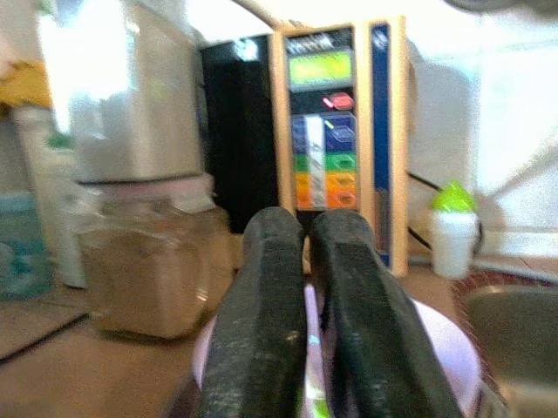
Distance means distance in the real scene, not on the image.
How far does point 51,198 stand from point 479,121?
1.809 feet

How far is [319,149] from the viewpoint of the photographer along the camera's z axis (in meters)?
0.37

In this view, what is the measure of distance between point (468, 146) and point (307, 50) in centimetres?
26.6

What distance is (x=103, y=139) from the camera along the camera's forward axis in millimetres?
281

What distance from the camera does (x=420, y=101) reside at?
482 millimetres

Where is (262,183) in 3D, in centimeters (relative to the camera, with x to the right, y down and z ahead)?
(-2.3, -2.9, 39.1)

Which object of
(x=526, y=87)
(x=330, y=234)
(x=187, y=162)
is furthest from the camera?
(x=526, y=87)

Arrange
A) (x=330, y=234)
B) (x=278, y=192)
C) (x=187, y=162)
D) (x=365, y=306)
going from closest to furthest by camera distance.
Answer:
(x=365, y=306) → (x=330, y=234) → (x=187, y=162) → (x=278, y=192)

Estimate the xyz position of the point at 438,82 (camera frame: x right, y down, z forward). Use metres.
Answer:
(0.209, -0.172, 0.472)

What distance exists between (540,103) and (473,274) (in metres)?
0.23

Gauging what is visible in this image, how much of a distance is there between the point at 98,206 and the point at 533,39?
1.739ft

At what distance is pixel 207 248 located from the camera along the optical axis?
324mm

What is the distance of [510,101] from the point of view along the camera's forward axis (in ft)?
1.48

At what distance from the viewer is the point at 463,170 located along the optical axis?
0.48 meters

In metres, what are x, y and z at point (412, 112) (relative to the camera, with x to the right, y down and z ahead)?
(0.177, -0.132, 0.478)

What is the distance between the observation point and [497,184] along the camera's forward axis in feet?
1.52

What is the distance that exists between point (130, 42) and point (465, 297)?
405mm

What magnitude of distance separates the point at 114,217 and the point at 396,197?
10.43 inches

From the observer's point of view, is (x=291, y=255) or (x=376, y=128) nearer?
(x=291, y=255)

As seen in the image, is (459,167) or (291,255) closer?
(291,255)

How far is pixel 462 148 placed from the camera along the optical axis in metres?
0.47

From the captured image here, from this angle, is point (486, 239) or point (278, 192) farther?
point (486, 239)

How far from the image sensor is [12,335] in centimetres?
33.9
